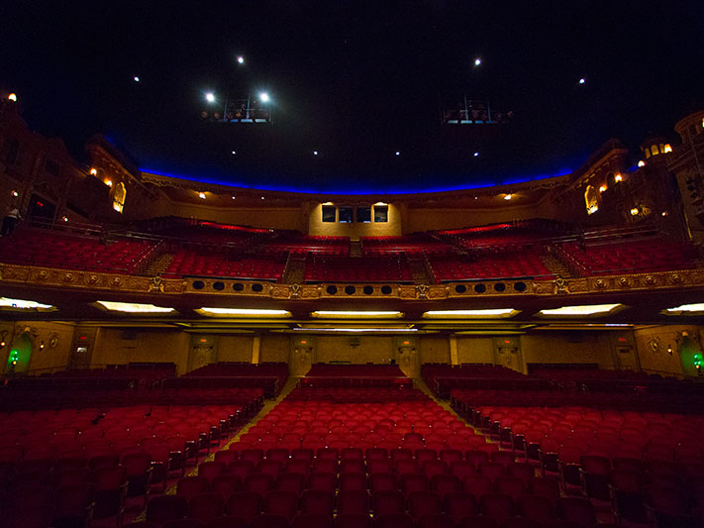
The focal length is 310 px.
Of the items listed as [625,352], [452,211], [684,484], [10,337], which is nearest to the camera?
[684,484]

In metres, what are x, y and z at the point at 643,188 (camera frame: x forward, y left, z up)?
(14.05, -13.31, 3.43)

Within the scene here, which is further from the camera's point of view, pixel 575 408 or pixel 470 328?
pixel 470 328

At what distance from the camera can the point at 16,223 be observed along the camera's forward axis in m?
12.3

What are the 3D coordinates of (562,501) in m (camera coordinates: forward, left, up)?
(3.57, -2.44, -2.74)

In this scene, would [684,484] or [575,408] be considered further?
[575,408]

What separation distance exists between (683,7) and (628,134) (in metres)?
6.92

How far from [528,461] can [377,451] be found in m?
3.12

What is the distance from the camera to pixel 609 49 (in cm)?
985

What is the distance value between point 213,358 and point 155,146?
38.7 feet

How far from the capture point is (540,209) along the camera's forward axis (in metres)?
20.9

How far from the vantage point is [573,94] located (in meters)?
12.0

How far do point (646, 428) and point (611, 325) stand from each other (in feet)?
36.6

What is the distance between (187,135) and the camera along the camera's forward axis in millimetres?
14576

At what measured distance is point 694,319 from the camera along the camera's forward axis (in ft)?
40.8

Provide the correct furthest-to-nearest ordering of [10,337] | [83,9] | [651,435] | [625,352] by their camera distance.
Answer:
1. [625,352]
2. [10,337]
3. [83,9]
4. [651,435]

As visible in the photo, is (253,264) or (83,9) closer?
(83,9)

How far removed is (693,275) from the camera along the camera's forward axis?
945cm

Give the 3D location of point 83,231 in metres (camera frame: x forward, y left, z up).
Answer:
(15.02, 12.69, 1.55)

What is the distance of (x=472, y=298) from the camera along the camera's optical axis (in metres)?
11.5

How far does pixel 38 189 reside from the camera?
1374 centimetres

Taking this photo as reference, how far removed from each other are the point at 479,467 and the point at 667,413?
26.7 feet

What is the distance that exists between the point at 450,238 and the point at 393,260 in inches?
234
